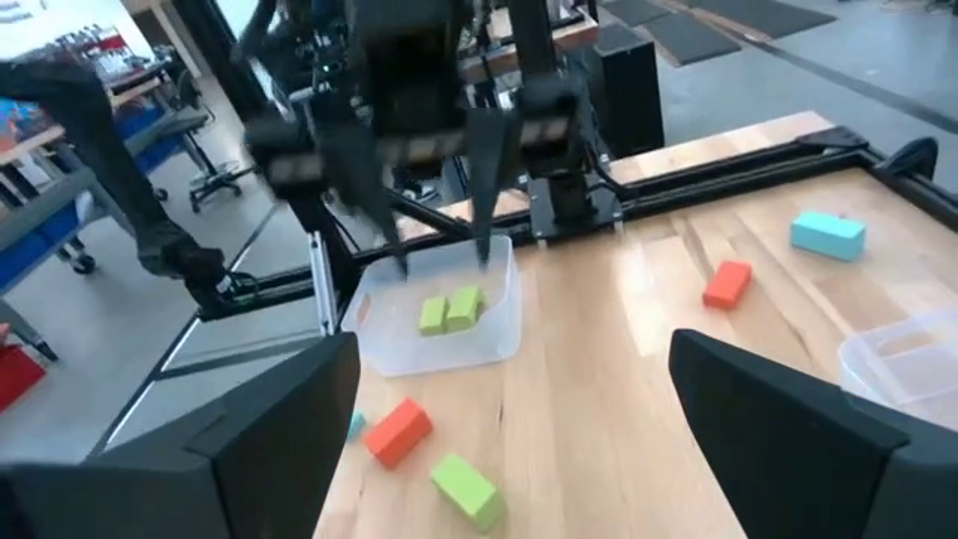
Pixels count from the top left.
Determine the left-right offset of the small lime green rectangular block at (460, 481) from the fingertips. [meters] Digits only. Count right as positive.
-0.026

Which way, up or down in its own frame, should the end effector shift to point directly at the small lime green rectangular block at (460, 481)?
down

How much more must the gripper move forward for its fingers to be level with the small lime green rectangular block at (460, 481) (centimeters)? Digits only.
21.6

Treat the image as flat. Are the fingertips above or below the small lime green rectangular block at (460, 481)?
above

